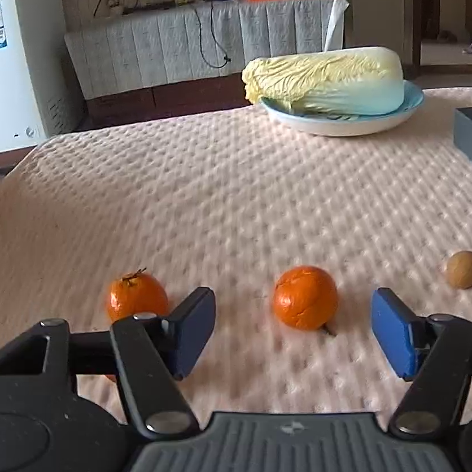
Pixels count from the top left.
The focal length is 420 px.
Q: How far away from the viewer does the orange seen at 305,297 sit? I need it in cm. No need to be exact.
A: It's 23 centimeters away.
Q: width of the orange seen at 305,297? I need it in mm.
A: It measures about 39 millimeters.
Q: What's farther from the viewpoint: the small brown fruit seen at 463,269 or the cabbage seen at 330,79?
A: It would be the cabbage.
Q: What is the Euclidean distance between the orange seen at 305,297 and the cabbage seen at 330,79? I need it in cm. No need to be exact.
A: Estimated: 32 centimeters.
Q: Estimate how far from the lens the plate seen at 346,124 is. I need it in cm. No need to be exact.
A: I'd say 45 centimeters.
